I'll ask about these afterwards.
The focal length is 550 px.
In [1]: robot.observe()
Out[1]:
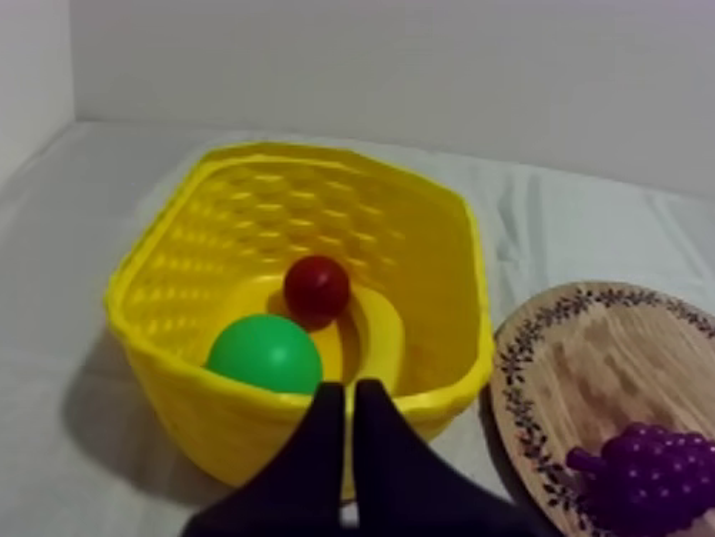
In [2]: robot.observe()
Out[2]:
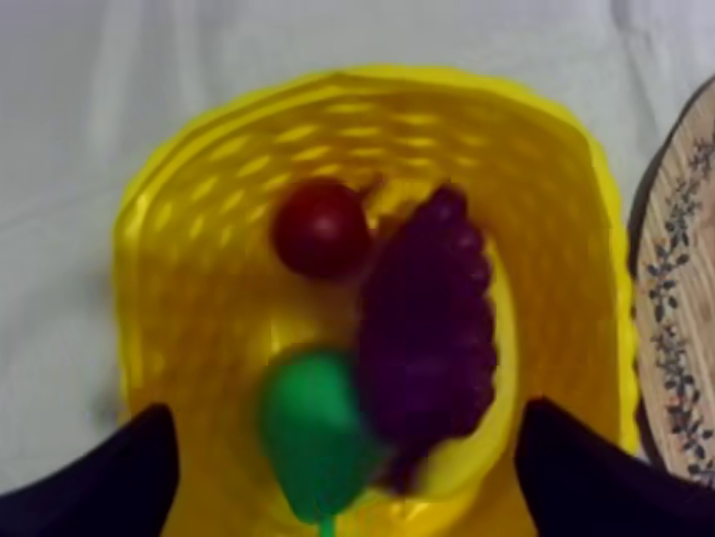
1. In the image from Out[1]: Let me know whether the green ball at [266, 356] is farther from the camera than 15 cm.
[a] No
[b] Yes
[b] Yes
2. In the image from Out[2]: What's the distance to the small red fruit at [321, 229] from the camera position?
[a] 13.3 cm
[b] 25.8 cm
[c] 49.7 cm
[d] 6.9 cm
[b] 25.8 cm
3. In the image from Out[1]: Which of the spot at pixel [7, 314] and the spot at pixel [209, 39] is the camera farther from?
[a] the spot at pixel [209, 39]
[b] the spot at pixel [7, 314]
[a] the spot at pixel [209, 39]
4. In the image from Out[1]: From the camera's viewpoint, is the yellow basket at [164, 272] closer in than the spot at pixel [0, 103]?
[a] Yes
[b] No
[a] Yes
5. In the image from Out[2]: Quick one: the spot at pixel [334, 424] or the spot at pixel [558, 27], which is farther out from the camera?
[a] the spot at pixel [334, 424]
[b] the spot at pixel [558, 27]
[b] the spot at pixel [558, 27]
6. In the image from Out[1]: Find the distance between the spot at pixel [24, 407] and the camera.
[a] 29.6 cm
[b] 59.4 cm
[a] 29.6 cm
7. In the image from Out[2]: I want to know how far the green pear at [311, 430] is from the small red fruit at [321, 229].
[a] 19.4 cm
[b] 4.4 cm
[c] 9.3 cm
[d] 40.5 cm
[c] 9.3 cm
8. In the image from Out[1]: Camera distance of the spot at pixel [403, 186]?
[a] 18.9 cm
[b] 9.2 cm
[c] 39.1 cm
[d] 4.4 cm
[c] 39.1 cm
